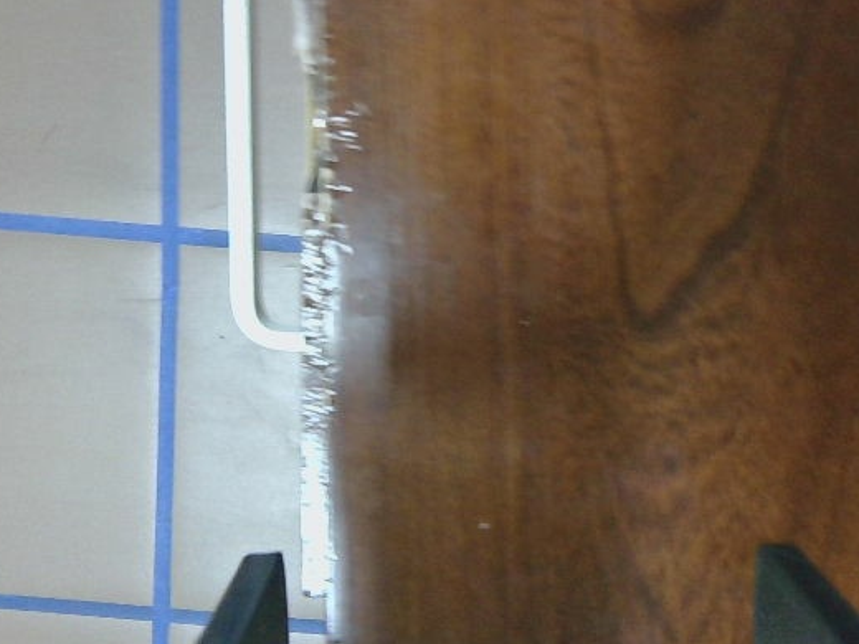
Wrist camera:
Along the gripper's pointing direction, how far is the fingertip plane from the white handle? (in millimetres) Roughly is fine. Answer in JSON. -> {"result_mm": 287}
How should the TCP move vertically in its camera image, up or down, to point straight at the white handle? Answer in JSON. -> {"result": "up"}
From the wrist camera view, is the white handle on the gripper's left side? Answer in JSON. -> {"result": true}
